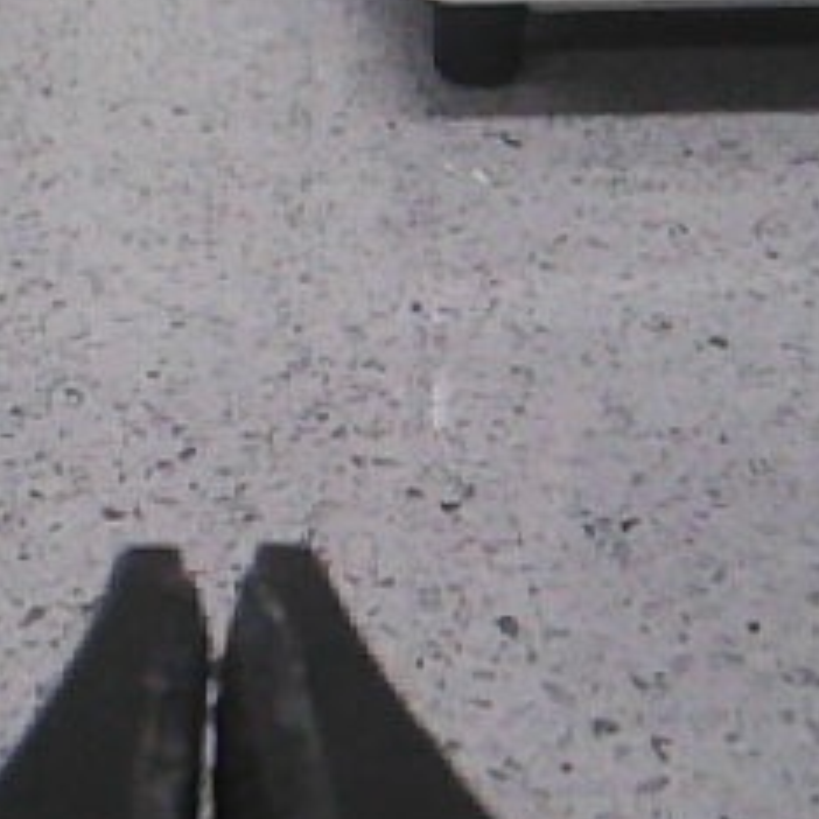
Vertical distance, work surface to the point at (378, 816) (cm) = 8.8
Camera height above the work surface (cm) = 15.0
